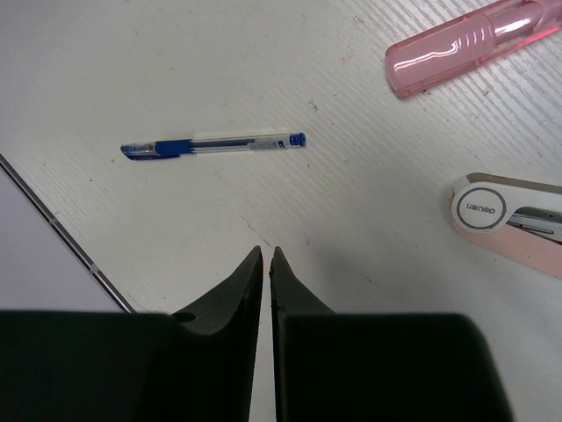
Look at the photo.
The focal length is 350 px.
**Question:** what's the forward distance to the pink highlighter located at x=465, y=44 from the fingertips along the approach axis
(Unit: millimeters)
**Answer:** 86 millimeters

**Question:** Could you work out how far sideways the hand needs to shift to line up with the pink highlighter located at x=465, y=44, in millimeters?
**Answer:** Right: 94 millimeters

